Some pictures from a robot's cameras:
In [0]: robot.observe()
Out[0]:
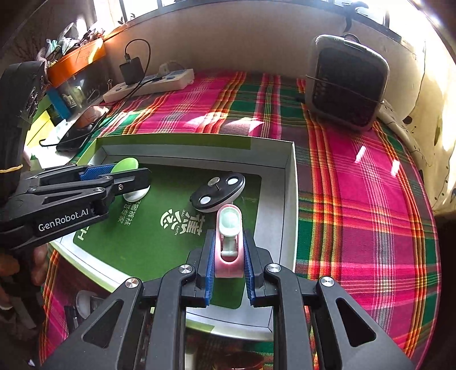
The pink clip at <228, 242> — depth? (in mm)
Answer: 109
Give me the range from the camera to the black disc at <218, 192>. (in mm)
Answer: 133
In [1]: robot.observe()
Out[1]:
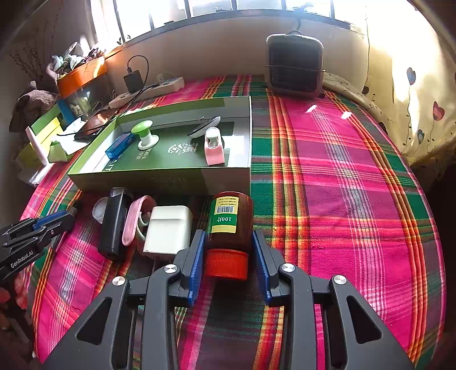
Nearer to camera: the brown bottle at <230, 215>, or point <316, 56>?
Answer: brown bottle at <230, 215>
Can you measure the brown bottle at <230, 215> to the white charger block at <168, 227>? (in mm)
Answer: 48
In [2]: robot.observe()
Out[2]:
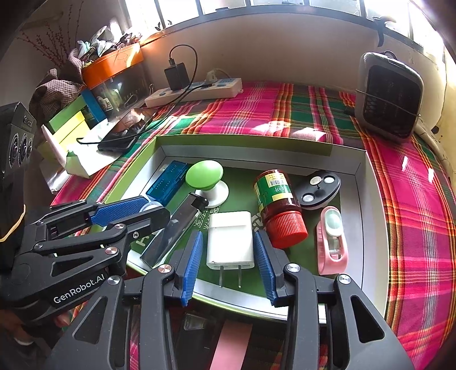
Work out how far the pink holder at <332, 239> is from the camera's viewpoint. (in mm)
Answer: 103
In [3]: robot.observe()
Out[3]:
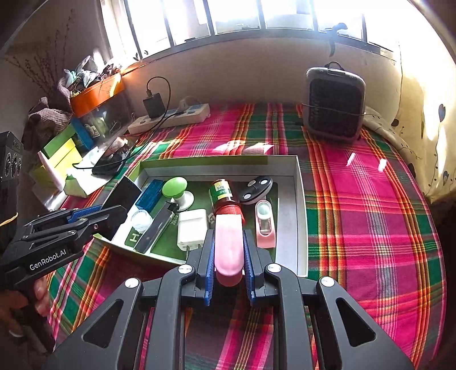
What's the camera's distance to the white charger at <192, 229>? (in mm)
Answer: 176
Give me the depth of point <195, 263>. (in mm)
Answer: 84
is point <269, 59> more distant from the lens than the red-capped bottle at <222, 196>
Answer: Yes
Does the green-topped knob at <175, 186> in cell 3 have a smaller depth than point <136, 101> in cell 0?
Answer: Yes
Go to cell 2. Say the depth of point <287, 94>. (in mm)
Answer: 312
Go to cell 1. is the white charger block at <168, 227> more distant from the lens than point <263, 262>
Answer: Yes
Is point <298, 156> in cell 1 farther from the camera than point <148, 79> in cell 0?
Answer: No
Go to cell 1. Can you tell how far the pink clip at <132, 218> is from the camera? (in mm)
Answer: 126
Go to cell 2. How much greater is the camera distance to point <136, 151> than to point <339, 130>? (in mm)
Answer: 51
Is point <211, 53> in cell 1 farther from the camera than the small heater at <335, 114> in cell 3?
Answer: Yes
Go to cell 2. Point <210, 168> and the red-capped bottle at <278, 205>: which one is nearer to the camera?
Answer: red-capped bottle at <278, 205>
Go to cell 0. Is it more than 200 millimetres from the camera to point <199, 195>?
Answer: No
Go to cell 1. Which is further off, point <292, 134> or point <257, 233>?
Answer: point <292, 134>
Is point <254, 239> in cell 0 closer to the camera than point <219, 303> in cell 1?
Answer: No
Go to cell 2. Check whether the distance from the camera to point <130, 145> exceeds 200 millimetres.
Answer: Yes
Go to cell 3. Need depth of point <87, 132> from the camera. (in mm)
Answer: 483
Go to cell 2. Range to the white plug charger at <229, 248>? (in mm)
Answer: 113
